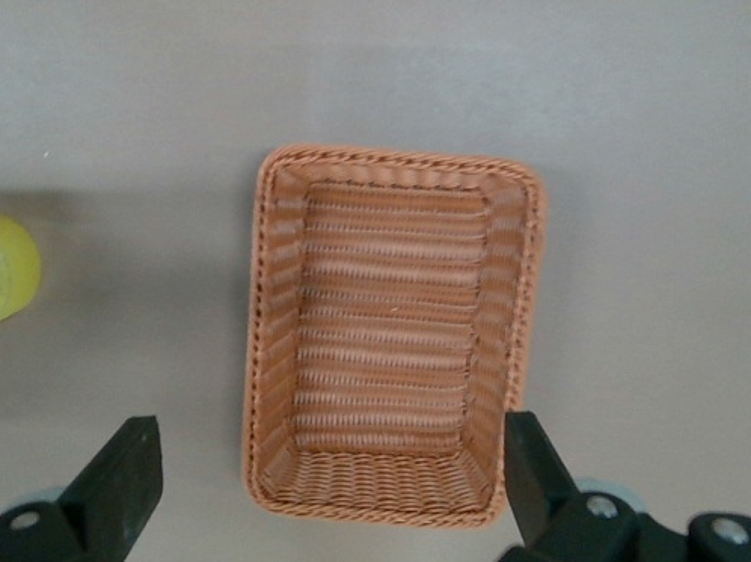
Prompt: L/R offset to the basket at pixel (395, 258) from the tips? Tell me briefly.
Response: 3.8 cm right, approximately.

Prompt: Does the TCP fall short of the basket after 50 cm along its heading? Yes or no?
Response: no

